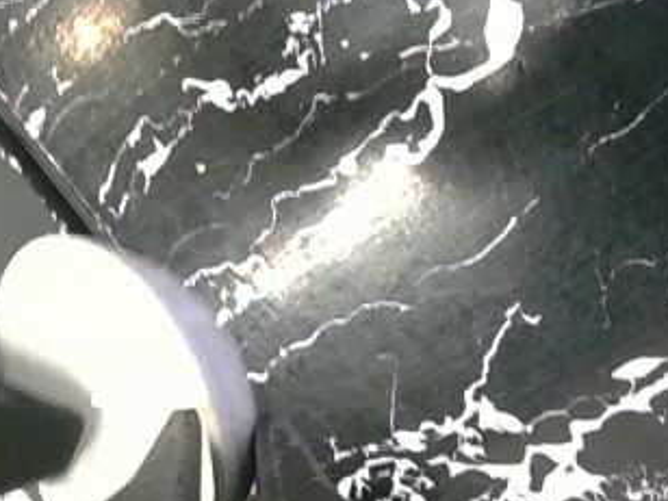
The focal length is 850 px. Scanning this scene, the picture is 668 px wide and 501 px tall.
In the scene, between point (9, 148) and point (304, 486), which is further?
point (9, 148)

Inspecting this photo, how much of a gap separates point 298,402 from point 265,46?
143 mm

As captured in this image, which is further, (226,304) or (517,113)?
(226,304)

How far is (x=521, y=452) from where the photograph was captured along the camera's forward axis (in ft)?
1.089

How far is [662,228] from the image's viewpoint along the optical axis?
0.974ft

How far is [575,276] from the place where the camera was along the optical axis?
0.309m

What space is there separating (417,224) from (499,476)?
0.105m

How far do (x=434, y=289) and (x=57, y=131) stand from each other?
0.168 metres

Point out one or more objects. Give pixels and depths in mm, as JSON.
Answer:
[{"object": "white dish", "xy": [90, 348], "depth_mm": 144}, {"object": "black marbled table", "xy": [447, 109], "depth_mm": 305}]

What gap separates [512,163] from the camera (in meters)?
0.304

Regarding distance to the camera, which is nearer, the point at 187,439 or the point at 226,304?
the point at 187,439

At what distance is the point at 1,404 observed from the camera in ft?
0.495

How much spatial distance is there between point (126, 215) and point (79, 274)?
21.6cm

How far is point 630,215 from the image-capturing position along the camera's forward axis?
0.298m

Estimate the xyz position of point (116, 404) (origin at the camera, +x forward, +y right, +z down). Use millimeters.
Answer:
(149, -39, 28)

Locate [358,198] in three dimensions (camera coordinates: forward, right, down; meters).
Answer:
(0.322, 0.008, -0.019)

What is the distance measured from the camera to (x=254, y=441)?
0.435 ft

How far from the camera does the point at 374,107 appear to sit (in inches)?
12.26
